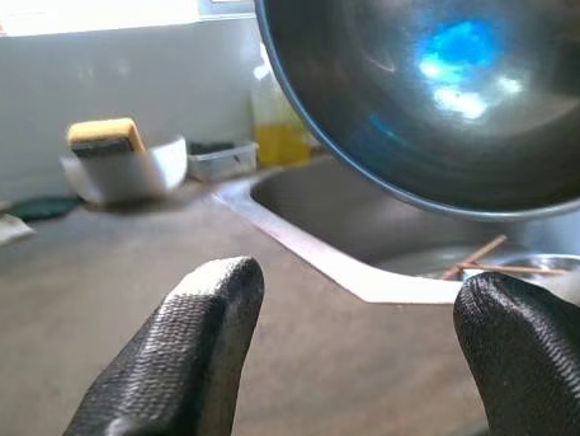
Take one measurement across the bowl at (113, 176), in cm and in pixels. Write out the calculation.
Real size: about 12.7 cm
Edge pixels: (70, 184), (187, 164)
Apparent size = sqrt((187 - 70)^2 + (184 - 164)^2) = 119 px
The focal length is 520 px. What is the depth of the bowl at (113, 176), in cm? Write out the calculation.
Depth = focal length * real size / apparent size = 520 * 12.7 / 119 = 55.5 cm
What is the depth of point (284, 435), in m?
0.191
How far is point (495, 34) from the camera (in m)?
0.186
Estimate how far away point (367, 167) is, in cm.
17.4
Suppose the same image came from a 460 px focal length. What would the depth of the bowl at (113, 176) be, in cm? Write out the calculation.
Depth = focal length * real size / apparent size = 460 * 12.7 / 119 = 49.1 cm
